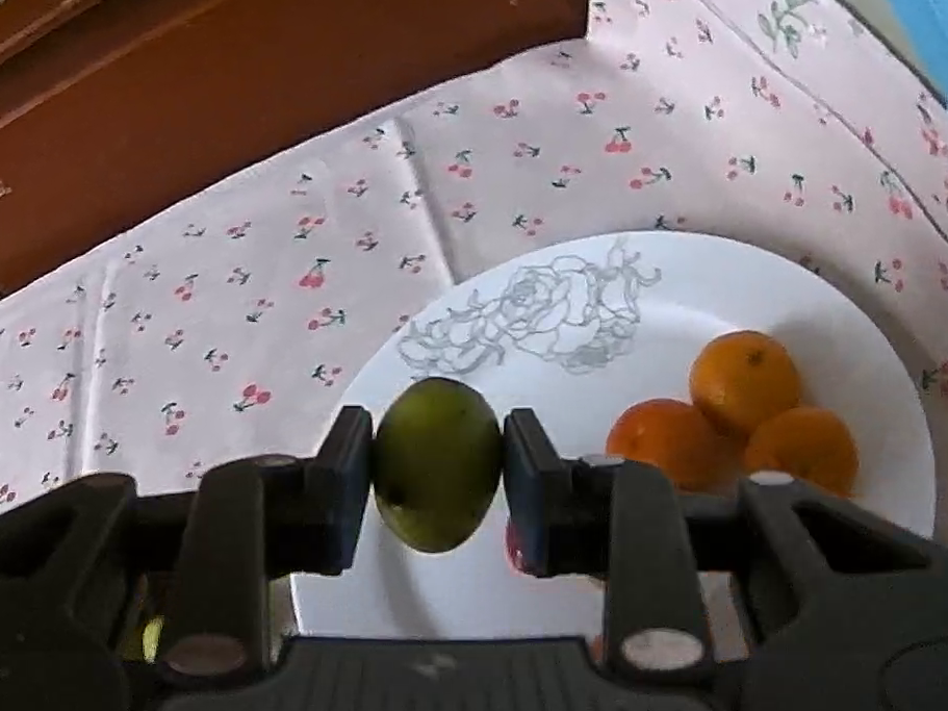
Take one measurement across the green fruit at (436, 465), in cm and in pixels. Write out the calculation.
Actual span ≈ 3.2 cm
Opposite edges: (436, 378), (436, 552)
Span in pixels = 552 - 378 = 174 px
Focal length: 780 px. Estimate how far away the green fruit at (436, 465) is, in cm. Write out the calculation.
Distance = focal length * actual span / span in pixels = 780 * 3.2 / 174 = 14.3 cm
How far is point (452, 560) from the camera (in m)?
0.24
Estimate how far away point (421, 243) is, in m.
0.35
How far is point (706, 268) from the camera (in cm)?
27.1
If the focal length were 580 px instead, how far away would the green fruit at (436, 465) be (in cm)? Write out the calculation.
Distance = focal length * actual span / span in pixels = 580 * 3.2 / 174 = 10.7 cm
